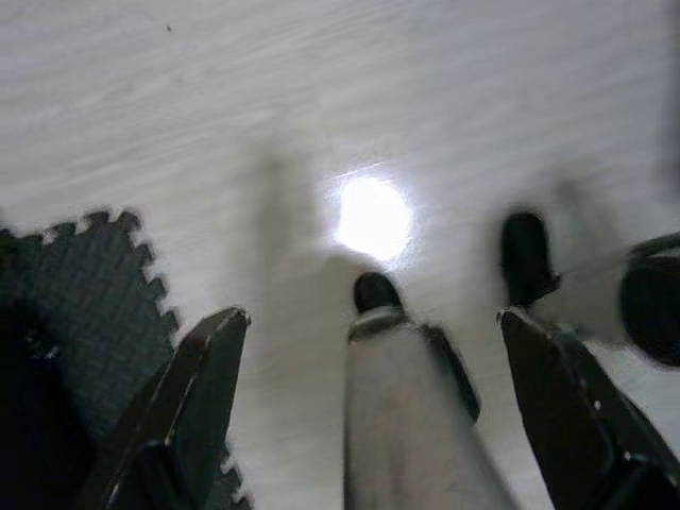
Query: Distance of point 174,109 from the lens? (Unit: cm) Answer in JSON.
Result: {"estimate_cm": 59.4}
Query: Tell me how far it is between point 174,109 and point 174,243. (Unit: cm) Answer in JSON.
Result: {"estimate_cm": 18.4}
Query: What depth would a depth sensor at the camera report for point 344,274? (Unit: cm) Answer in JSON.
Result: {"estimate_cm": 61.9}
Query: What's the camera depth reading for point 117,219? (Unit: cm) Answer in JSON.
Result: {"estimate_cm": 60.3}
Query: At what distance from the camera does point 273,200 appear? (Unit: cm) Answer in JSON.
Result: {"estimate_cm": 60.6}
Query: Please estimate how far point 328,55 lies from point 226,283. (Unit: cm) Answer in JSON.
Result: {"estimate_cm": 34.2}
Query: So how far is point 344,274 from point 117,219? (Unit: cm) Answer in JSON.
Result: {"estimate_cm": 32.6}
